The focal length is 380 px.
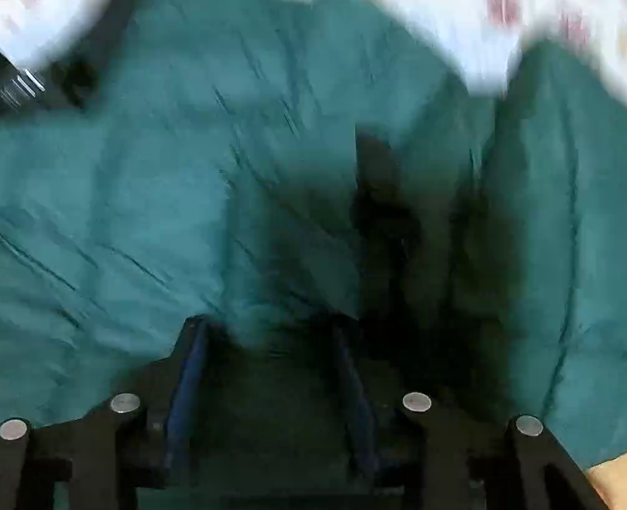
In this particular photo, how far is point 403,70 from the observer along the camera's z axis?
16.8 centimetres

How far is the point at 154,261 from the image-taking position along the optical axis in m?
0.14

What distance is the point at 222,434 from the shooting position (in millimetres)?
121

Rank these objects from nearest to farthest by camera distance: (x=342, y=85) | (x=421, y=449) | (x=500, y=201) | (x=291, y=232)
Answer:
(x=421, y=449)
(x=500, y=201)
(x=291, y=232)
(x=342, y=85)

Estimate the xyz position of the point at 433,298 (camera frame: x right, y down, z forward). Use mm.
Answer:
(40, 15, 124)

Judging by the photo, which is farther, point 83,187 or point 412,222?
point 83,187

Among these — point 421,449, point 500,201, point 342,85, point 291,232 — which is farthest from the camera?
point 342,85

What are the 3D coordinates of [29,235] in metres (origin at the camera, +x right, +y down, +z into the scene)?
(-0.135, -0.007, 0.147)

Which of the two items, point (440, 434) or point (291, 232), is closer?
point (440, 434)

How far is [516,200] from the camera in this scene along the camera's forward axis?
0.11m

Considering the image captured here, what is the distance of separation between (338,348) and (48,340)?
0.12 metres

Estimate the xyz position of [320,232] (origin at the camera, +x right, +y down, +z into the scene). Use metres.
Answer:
(0.002, -0.008, 0.143)

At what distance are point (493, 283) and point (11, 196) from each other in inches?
8.74

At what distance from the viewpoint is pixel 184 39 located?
0.18 meters

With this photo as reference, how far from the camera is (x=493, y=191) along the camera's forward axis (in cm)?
11.9

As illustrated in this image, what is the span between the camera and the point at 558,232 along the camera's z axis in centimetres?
10.0

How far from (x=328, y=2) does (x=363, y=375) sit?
18.7 centimetres

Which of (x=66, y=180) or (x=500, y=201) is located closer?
(x=500, y=201)

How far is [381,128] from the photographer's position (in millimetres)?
160

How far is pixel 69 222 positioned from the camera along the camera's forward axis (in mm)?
148

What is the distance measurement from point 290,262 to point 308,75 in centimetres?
9.4

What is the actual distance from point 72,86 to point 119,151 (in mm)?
64

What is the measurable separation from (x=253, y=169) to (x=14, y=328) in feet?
0.43
